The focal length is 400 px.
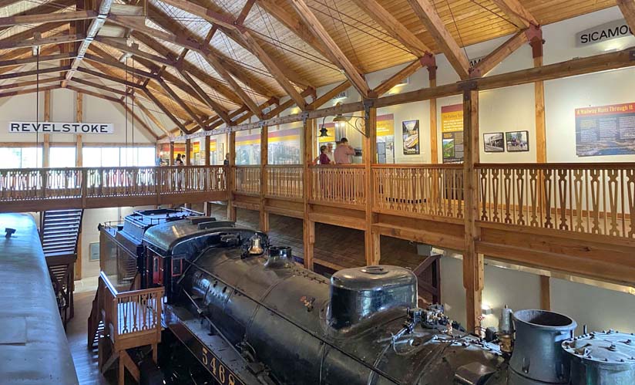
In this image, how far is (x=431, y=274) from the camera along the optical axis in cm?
793

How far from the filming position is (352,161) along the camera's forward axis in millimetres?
11516

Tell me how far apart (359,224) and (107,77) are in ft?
39.5

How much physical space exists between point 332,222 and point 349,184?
3.71 feet

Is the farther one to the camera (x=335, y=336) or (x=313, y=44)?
(x=313, y=44)

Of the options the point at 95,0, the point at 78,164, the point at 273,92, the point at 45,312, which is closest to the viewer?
the point at 45,312

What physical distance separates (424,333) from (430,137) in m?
7.28

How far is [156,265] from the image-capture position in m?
6.25

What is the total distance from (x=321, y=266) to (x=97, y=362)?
5299 mm

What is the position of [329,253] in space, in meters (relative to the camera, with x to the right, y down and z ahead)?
(0.31, 1.60, 10.59)

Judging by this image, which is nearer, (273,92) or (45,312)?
(45,312)

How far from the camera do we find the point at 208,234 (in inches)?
237

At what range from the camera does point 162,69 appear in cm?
1442

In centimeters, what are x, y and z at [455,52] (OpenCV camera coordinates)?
(220, -224, 643)

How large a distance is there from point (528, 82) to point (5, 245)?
301 inches

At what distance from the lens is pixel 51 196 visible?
10.8m

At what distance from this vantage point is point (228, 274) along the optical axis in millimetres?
4984

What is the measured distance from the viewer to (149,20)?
11.3 metres

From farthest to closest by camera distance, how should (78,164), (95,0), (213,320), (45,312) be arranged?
(78,164) → (95,0) → (213,320) → (45,312)

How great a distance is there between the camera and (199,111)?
17.8 m

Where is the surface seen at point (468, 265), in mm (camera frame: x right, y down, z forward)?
(2462, 1190, 6551)

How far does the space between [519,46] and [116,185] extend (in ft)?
35.5

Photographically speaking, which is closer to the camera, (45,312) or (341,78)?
(45,312)
